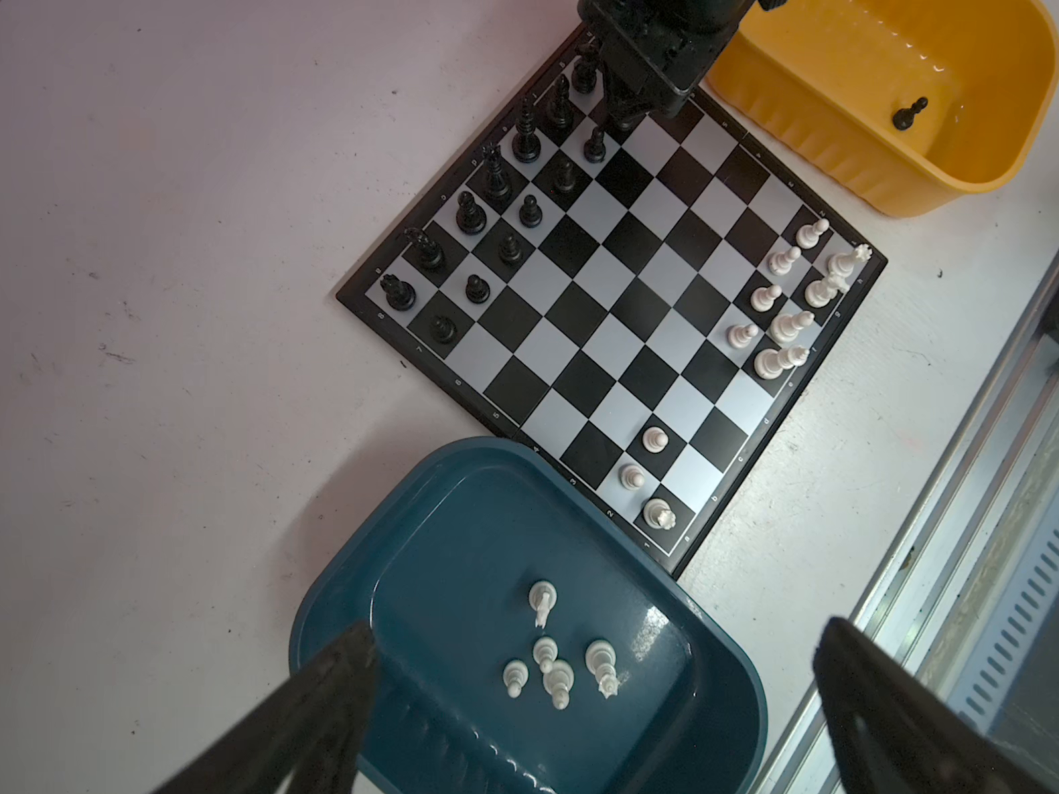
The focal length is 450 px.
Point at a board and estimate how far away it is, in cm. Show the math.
Pixel: (592, 353)
Opposite edges: (465, 151), (784, 416)
Apparent span = √((784 − 465)² + (416 − 151)²) = 415 px
Real span ≈ 28.3 cm
Depth = focal length × real span ÷ apparent span = 450 × 28.3 ÷ 415 = 30.7 cm
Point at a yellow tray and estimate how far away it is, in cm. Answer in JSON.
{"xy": [824, 65], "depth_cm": 36.7}
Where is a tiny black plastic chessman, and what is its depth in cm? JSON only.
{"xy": [525, 146], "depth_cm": 30.4}
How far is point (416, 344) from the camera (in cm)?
29.4
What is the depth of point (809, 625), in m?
0.33
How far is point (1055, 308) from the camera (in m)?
0.37
